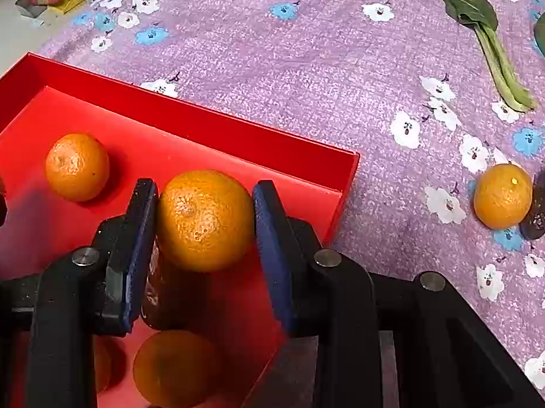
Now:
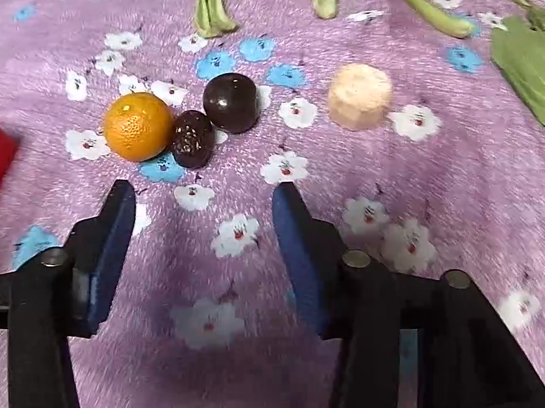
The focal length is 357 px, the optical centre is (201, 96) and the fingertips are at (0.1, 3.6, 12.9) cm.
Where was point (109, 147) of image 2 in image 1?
[464, 210]
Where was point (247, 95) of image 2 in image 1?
out of view
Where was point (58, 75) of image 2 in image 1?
[383, 111]
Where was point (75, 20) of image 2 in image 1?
[370, 44]
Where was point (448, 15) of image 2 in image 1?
out of view
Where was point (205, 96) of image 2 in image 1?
out of view
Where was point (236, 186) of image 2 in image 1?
out of view
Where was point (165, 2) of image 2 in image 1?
[457, 54]
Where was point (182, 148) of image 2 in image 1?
[537, 224]
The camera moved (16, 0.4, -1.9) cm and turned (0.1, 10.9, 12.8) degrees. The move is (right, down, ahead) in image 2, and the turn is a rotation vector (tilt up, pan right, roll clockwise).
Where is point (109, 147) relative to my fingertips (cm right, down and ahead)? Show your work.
Same point in image 1: (464, 210)
Lens distortion: too large to triangulate
Estimated depth: about 16.5 cm
Right of the camera: about -4.4 cm
Down from the camera: about 2.4 cm
Offset = (right, down, depth) - fingertips = (-4.4, 2.4, 16.5) - (0.1, 3.6, 12.9) = (-4.5, -1.2, 3.6) cm
Between the fingers? no
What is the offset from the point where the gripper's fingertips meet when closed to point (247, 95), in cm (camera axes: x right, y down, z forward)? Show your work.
Same point in image 1: out of view, so can't triangulate
Estimated depth: about 16.2 cm
Right of the camera = (x - centre x) * depth / focal length = (247 - 201) * 16.2 / 357 = 2.1 cm
Down from the camera = (y - centre y) * depth / focal length = (95 - 96) * 16.2 / 357 = 0.0 cm
Offset = (right, down, depth) - fingertips = (2.1, 0.0, 16.2) - (0.1, 3.6, 12.9) = (2.0, -3.6, 3.3) cm
Between the fingers? no
